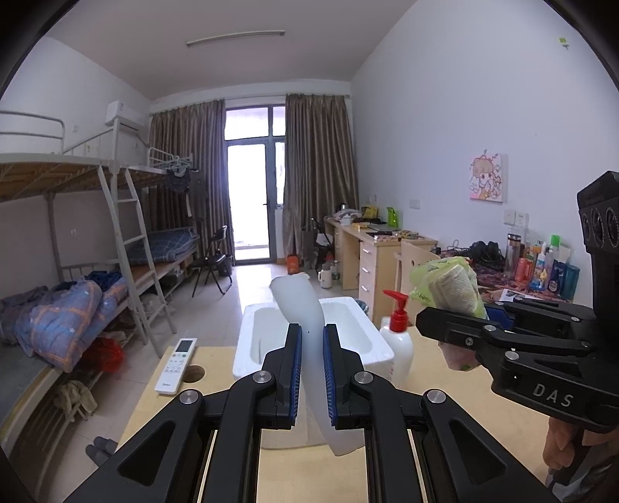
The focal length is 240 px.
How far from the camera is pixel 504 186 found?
3.178 feet

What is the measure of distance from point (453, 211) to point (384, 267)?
682 millimetres

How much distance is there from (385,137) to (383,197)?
73.7cm

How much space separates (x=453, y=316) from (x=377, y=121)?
3090 millimetres

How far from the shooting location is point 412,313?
1161mm

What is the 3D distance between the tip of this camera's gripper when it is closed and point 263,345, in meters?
0.259

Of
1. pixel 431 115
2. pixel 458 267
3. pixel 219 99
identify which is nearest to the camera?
pixel 458 267

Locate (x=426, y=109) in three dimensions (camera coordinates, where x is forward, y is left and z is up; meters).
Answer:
(1.514, -0.981, 1.357)

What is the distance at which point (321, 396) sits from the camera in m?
0.115

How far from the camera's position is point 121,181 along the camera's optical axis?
6.236 feet

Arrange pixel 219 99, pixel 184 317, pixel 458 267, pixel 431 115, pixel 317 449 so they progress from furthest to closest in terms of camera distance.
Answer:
pixel 219 99 > pixel 184 317 > pixel 431 115 > pixel 317 449 > pixel 458 267

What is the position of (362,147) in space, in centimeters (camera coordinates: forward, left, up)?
(305.1, -74.1, 175.3)

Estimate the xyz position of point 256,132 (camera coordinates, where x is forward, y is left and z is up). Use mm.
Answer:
(3262, 867, 2159)

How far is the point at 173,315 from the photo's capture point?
210.5 cm

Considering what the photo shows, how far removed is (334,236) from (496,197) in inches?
85.48

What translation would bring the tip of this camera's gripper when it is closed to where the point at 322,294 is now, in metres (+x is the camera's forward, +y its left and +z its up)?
(2.492, -0.126, -0.241)

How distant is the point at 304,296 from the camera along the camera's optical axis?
13.6cm

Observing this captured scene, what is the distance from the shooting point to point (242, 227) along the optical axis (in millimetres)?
3667

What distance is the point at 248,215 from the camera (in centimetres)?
363.2

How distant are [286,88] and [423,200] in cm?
288.6

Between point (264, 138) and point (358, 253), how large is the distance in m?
2.382

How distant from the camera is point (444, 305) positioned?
12.0 centimetres

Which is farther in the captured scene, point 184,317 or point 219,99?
point 219,99

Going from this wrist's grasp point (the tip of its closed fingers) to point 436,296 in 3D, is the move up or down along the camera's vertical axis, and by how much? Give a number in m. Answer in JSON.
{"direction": "up", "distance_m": 0.019}

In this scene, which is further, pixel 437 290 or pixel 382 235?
pixel 382 235

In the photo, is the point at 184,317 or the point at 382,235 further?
the point at 184,317

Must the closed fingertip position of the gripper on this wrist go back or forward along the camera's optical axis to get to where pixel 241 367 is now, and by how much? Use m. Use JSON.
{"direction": "forward", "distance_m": 0.098}
